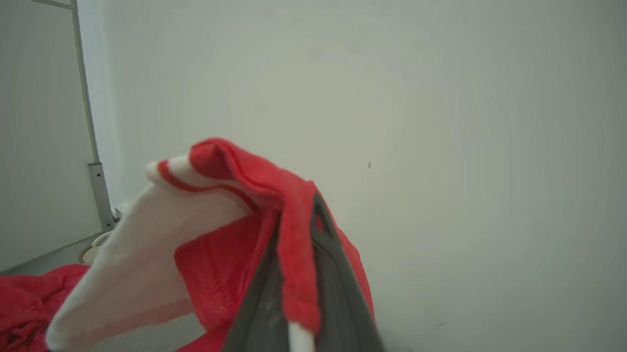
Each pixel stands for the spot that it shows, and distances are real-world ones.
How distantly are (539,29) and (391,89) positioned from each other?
0.18 metres

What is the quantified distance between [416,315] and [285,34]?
1.653ft

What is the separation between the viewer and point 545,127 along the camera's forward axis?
0.989ft

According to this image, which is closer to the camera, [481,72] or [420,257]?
[481,72]

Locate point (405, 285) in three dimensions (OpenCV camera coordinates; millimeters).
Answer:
(149, 178, 386)

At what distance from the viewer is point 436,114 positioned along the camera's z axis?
320 millimetres

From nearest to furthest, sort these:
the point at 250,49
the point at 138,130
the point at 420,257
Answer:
the point at 420,257
the point at 250,49
the point at 138,130

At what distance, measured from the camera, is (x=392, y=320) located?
1.341 ft

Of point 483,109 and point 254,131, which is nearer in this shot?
point 483,109

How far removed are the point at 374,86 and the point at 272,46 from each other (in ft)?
0.63

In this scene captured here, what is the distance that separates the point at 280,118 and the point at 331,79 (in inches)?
4.40

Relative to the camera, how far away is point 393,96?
0.33m

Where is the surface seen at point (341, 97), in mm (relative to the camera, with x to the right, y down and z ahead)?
(44, -119, 366)

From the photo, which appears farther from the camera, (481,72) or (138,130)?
(138,130)

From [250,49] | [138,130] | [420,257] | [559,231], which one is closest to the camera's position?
[559,231]

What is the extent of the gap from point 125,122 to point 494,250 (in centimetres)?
85.7

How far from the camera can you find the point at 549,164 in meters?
0.30

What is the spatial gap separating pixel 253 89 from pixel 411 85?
0.27 m

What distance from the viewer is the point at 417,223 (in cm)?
35.6

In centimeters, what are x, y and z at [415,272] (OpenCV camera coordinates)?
(16.0, 15.1, 37.4)

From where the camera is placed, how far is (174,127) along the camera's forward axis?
54.9cm

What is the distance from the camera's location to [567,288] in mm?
288

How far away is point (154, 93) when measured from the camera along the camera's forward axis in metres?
0.56
